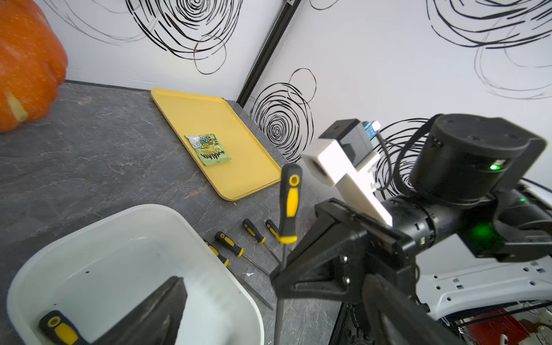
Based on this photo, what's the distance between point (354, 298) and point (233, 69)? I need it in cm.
Looks like 77.9cm.
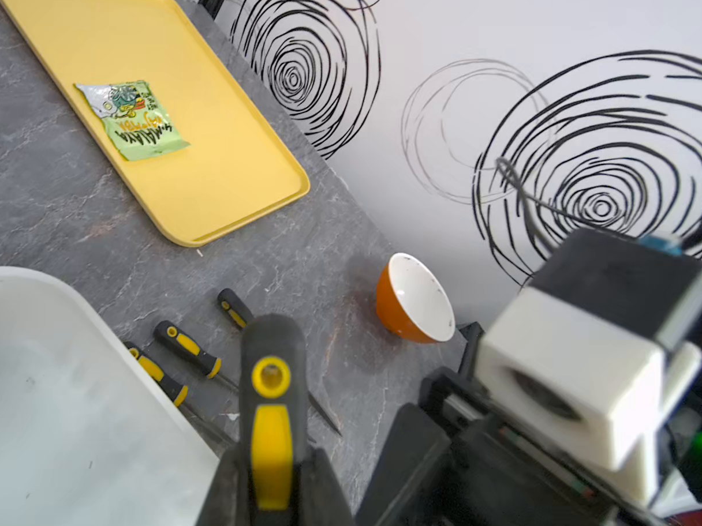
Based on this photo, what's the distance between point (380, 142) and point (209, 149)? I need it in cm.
Looks like 32.3cm.
